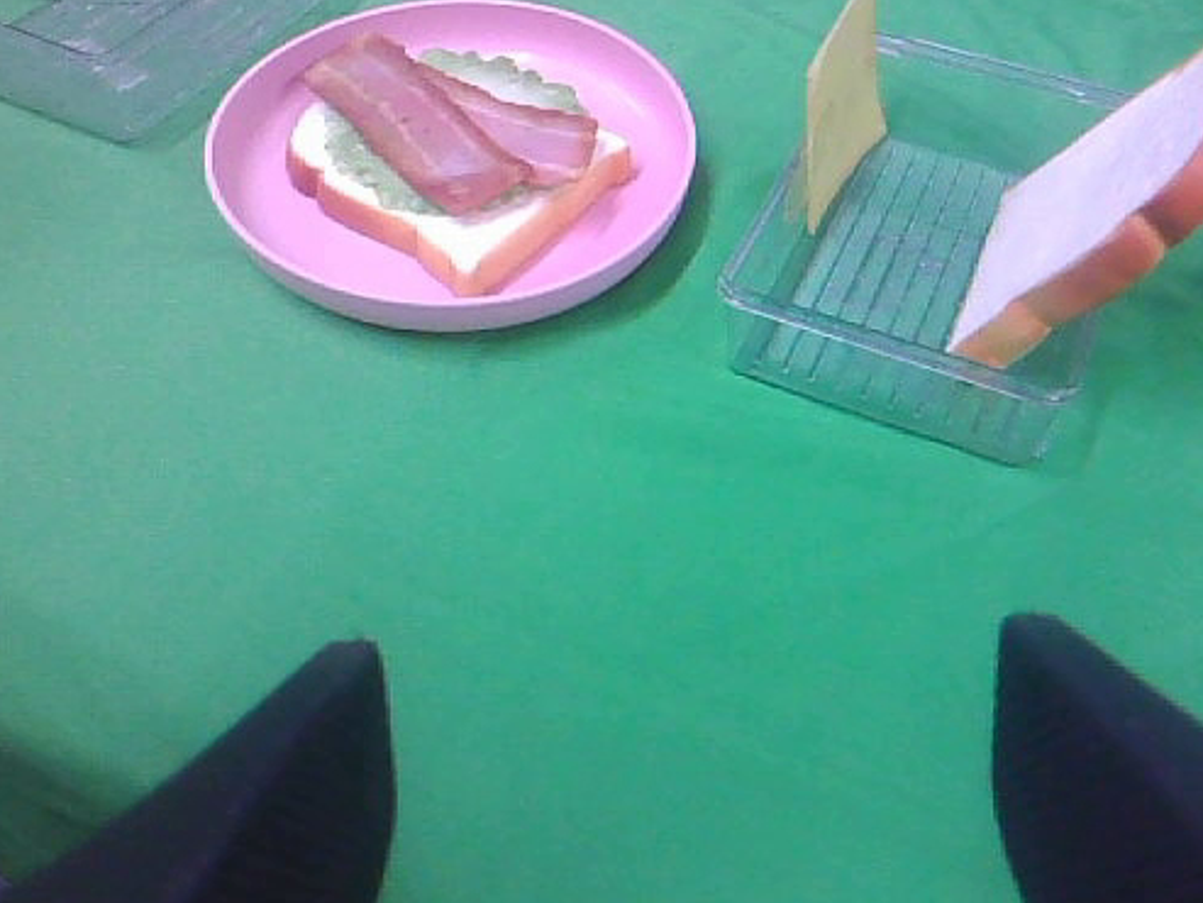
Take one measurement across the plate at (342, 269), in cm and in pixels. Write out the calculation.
Actual size ≈ 20.1 cm
Opposite edges: (206, 164), (694, 164)
Size in pixels = 694 − 206 = 488 px
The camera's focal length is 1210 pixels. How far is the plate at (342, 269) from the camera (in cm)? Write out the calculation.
Distance from the camera = focal length × actual size / size in pixels = 1210 × 20.1 / 488 = 49.8 cm
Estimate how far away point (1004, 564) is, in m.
0.425
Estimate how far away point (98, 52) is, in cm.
59.1
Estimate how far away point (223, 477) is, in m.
0.433
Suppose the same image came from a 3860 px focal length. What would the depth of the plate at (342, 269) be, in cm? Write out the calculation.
Distance from the camera = focal length × actual size / size in pixels = 3860 × 20.1 / 488 = 159.0 cm
